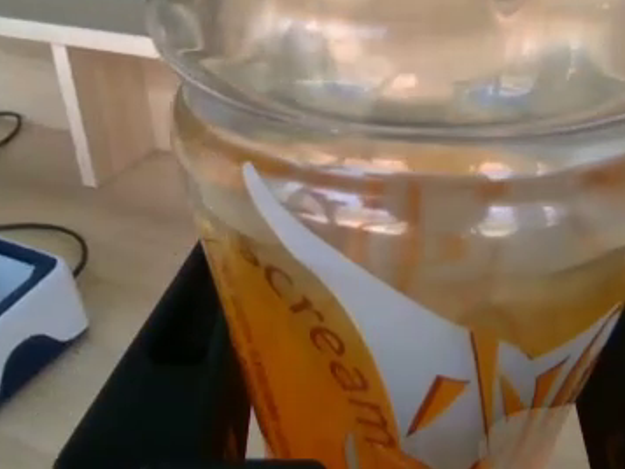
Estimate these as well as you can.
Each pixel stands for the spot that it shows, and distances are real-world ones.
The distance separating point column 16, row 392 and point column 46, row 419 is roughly 3 cm.
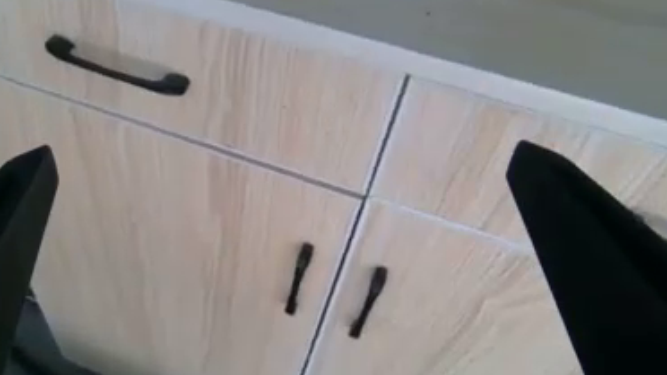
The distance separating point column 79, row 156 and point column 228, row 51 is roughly 23 cm.
